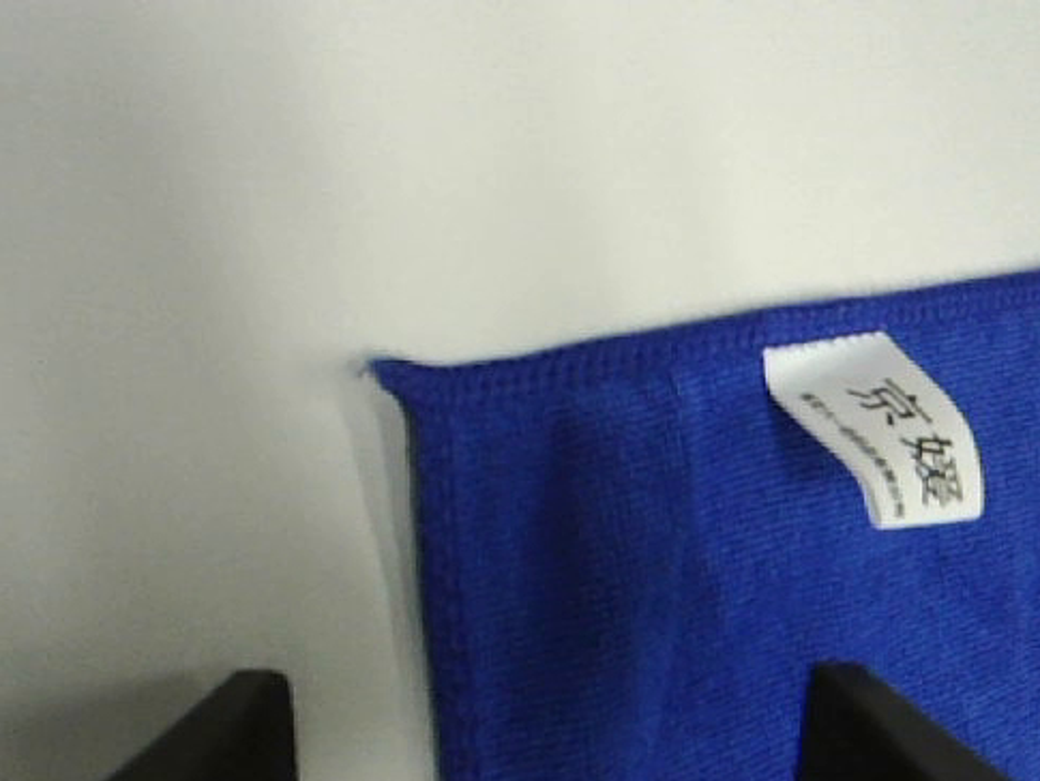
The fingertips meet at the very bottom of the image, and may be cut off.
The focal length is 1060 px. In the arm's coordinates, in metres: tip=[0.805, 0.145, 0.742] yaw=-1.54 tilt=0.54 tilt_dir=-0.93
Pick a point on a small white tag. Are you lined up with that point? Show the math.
Small white tag: at (878, 430)
Spot straight below the gripper: (482, 709)
Offset right in the picture ≈ 0.053 m
Offset up in the picture ≈ 0.036 m
Picture right, in the arm's axes = (cos(yaw), sin(yaw)) = (cos(-1.54), sin(-1.54)) = (0.031, -1.000)
Picture up, in the arm's axes = (-sin(yaw), cos(yaw)) = (1.000, 0.031)
Move = offset right × picture right + offset up × picture up = 0.053 × (0.031, -1.000) + 0.036 × (1.000, 0.031) = (0.038, -0.052) m
New position = tip + move = (0.805, 0.145) + (0.038, -0.052) = (0.843, 0.093) m
Distance to move = √(0.038² + (-0.052)²) = 0.064 m
Lined up (within 0.02 m)? 0.064 ≥ 0.02, so no
